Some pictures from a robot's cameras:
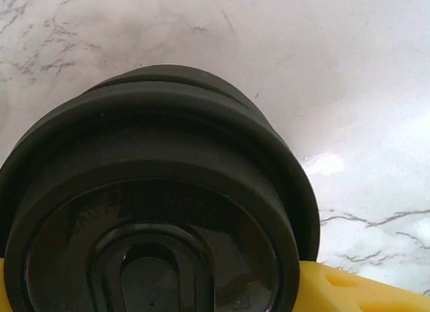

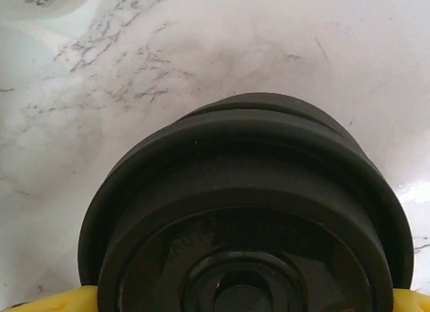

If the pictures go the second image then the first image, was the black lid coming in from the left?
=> No.
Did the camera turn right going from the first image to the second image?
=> No.
